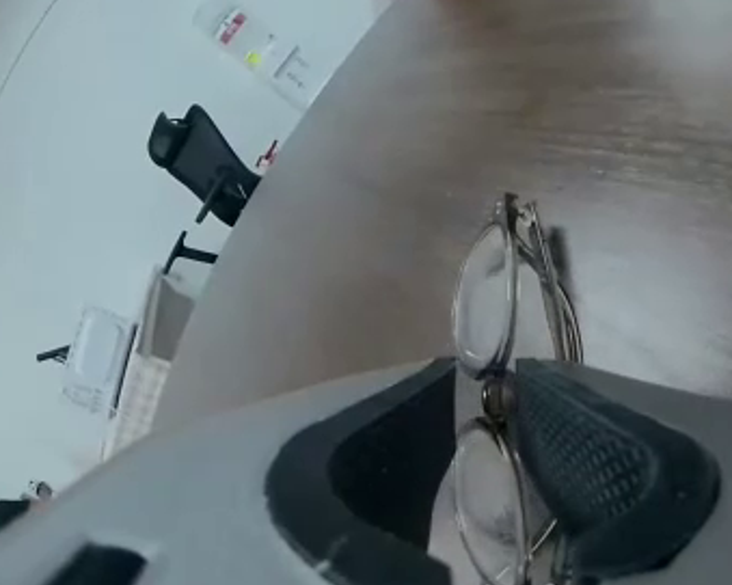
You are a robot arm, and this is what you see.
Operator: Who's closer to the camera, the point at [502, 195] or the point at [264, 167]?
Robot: The point at [502, 195].
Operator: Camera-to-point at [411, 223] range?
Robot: Approx. 193 mm.
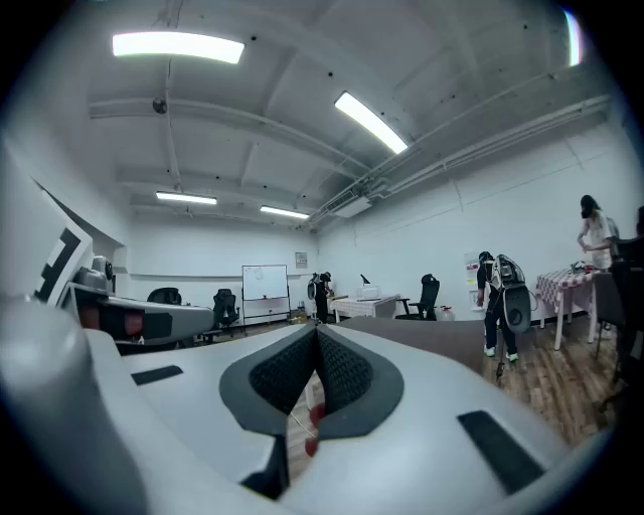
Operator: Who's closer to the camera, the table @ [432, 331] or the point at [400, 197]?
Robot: The table @ [432, 331].
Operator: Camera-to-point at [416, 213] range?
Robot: Approx. 2687 mm.
